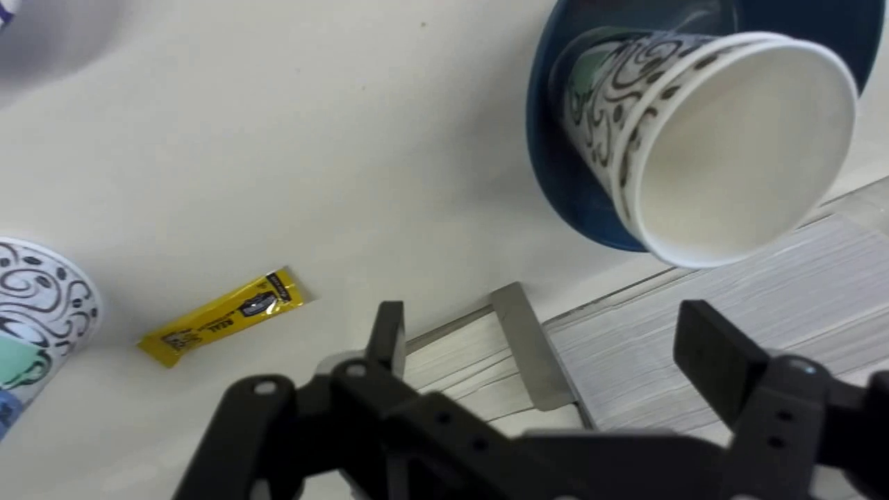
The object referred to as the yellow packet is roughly 4.4 inches long.
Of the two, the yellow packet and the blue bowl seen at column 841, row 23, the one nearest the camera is the blue bowl.
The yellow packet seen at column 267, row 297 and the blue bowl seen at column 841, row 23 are 13.9 inches apart.
